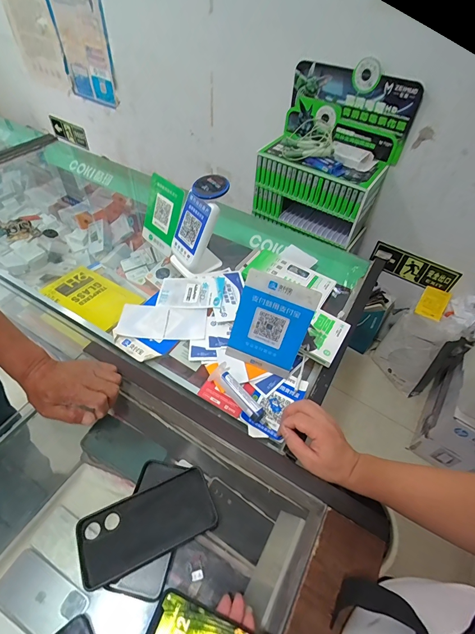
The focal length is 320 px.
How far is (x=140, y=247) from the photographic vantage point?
110.6cm

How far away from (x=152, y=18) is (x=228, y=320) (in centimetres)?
145.1

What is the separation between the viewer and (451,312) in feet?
4.63

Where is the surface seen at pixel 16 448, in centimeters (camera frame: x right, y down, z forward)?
(-63.0, 37.4, 91.0)

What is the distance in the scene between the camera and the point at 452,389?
4.238ft

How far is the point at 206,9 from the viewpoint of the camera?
1.16 m

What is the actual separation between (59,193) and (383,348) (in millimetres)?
1580

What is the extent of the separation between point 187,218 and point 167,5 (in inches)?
46.49

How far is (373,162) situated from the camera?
116.1 cm

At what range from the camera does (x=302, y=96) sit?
114.9cm

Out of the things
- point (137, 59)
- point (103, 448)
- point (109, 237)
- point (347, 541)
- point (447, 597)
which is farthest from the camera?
point (137, 59)

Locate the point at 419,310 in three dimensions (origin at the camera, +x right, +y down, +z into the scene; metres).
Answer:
(0.779, -0.028, 1.370)

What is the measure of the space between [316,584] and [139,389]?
1.188 ft

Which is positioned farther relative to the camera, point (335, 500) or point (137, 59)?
point (137, 59)

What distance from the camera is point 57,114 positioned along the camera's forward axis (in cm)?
199.4

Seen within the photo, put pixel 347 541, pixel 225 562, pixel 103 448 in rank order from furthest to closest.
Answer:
1. pixel 103 448
2. pixel 225 562
3. pixel 347 541

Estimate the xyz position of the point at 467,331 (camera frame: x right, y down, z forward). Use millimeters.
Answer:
(965, 60, 1341)

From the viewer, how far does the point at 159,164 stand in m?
1.78

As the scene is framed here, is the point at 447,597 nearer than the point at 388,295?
Yes

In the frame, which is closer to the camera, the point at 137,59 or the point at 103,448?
the point at 103,448

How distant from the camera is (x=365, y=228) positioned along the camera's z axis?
4.354 ft

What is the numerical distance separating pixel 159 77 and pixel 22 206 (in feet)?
2.81

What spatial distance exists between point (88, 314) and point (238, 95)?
105.2 centimetres
